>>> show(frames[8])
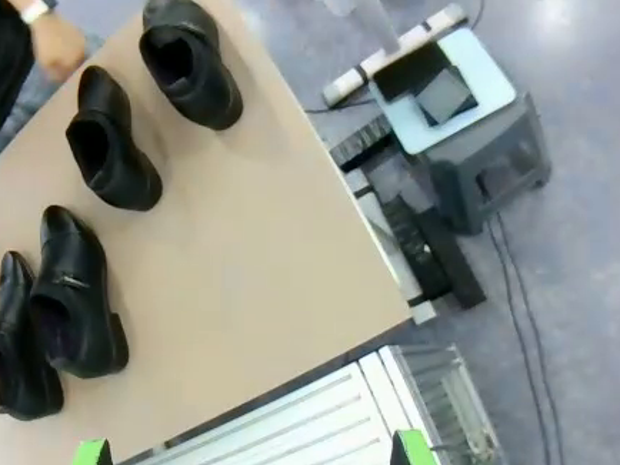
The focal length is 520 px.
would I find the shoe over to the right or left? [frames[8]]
left
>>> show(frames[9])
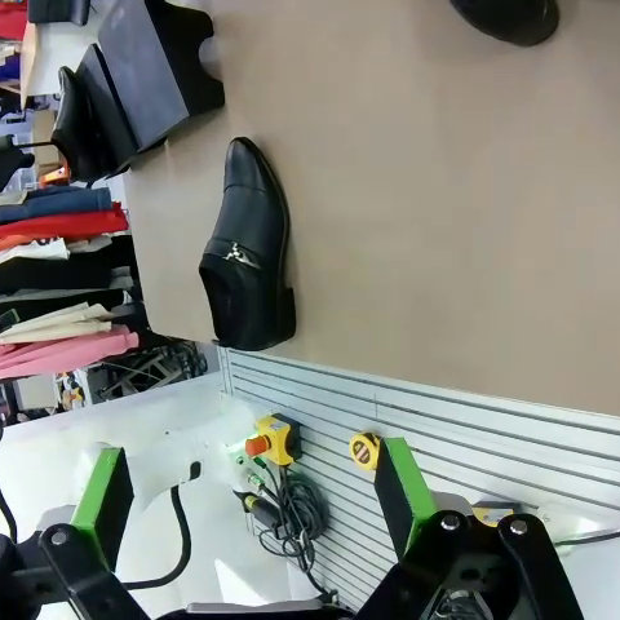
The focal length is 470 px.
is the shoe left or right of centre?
right
